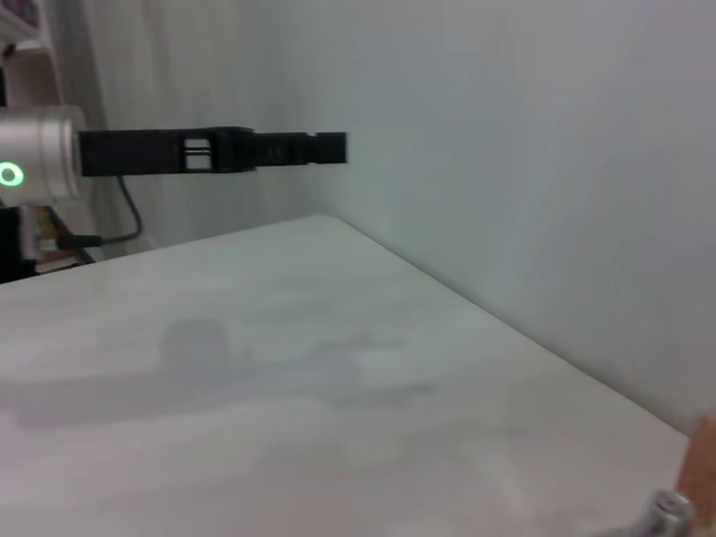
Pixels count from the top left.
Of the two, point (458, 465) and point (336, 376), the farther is point (336, 376).
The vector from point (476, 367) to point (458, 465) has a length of 12.0 cm.
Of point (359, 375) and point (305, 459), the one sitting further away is point (359, 375).
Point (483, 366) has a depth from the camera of 57.4 cm.
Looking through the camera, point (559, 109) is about 50.5 cm away.
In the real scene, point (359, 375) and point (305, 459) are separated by 10.5 cm, point to point.
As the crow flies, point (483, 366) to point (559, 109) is 21.7 cm.
